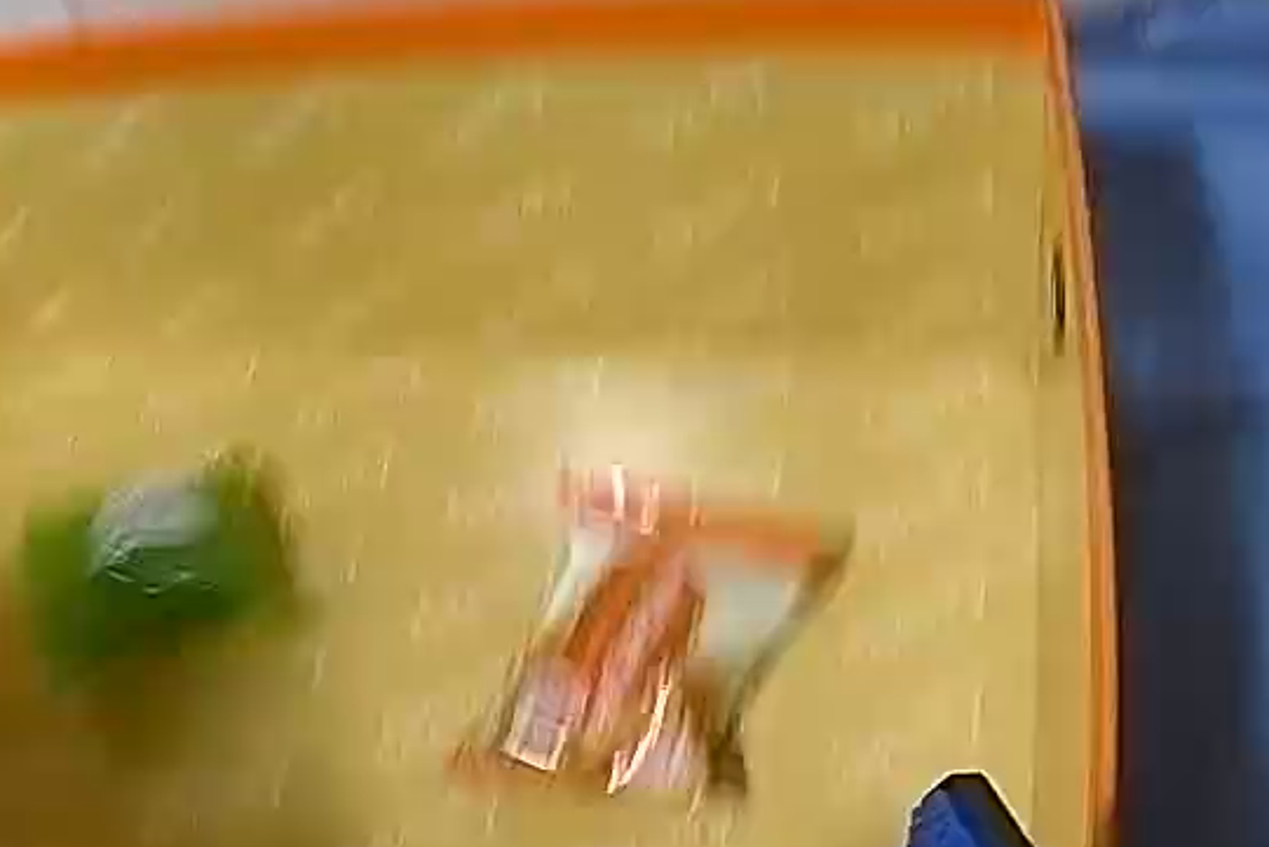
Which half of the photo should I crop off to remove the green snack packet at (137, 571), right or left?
Left
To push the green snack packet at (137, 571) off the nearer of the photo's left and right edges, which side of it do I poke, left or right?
Right
